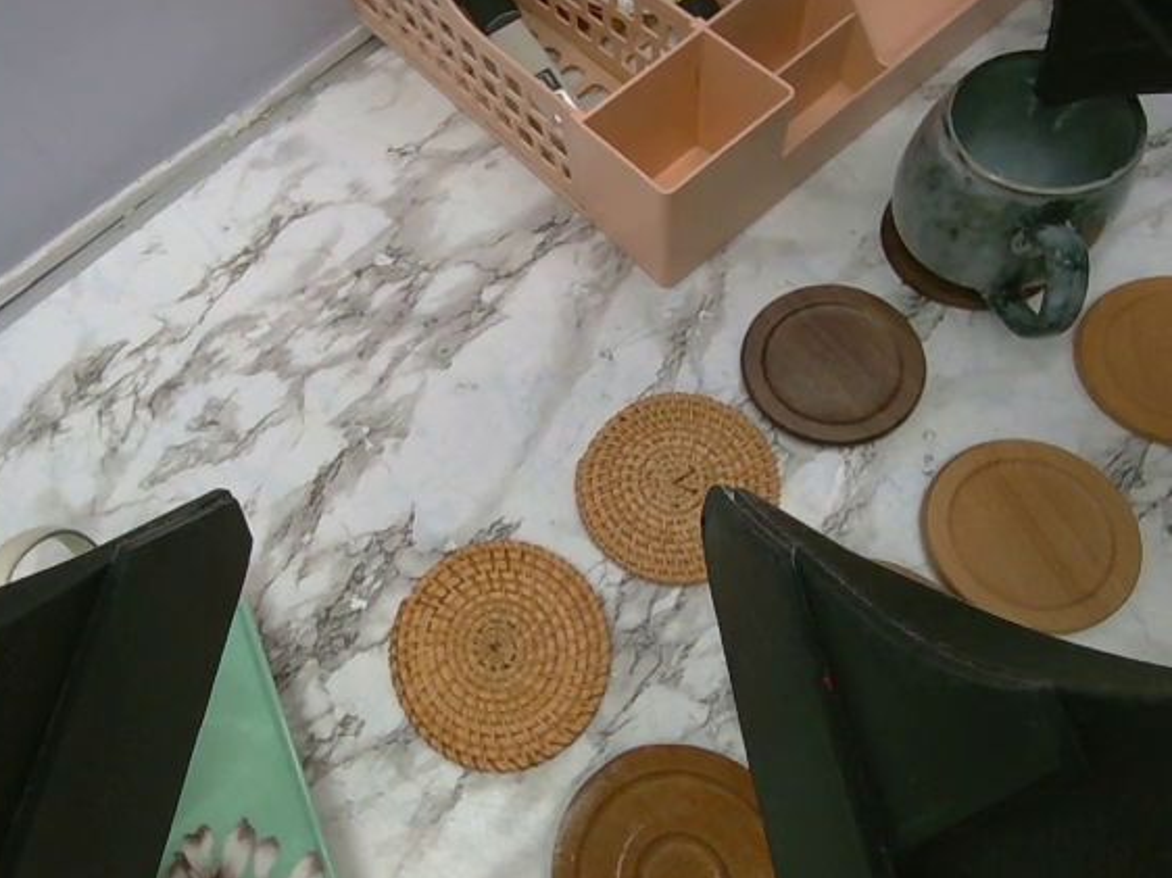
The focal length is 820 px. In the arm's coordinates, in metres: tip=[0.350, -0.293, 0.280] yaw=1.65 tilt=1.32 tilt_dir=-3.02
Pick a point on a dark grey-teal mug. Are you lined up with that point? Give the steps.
Dark grey-teal mug: pixel (1012, 184)
Going straight down, the gripper lands at: (591, 677)
Offset right in the image ≈ 0.195 m
Offset up in the image ≈ 0.180 m
Image right, in the arm's axes = (cos(yaw), sin(yaw)) = (cos(1.65), sin(1.65)) = (-0.079, 0.997)
Image up, in the arm's axes = (-sin(yaw), cos(yaw)) = (-0.997, -0.079)
Move = offset right × image right + offset up × image up = 0.195 × (-0.079, 0.997) + 0.180 × (-0.997, -0.079) = (-0.195, 0.180) m
New position = tip + move = (0.350, -0.293) + (-0.195, 0.180) = (0.155, -0.113) m
Length of the move = √((-0.195)² + 0.180²) = 0.265 m
Lined up (within 0.02 m)? 0.265 ≥ 0.02, so no
